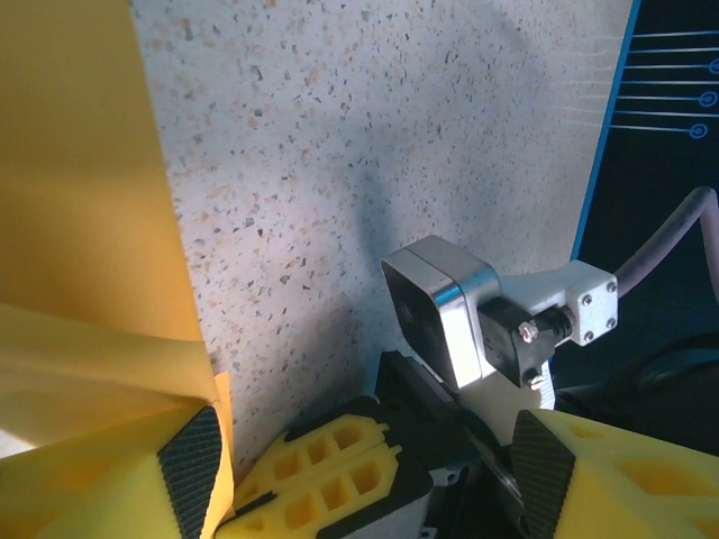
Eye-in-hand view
Note to self: check how much farther the point at 679,434 is from the camera than the point at 157,63. Answer in a sentence.
Taking the point at 157,63 as the reference, the point at 679,434 is farther away by 4.9 cm.
Measured from the camera, is the paper at 79,225 farther than the point at 266,140?
No.
whether the point at 703,413 is farther from the viewer than the point at 39,81
Yes.
How far does the paper at 79,225 sit from the point at 312,201? Answer in a sentence.
As the crow flies, the point at 312,201 to the paper at 79,225 is 7.7 cm.
The point at 312,201 is how far from the camera? Answer in a sentence.
Seen from the camera, the point at 312,201 lies at a depth of 15.3 cm.
The point at 266,140 and the point at 157,63: distance? Answer in a sentence.
In the real scene, the point at 266,140 and the point at 157,63 are separated by 3.7 cm, point to point.
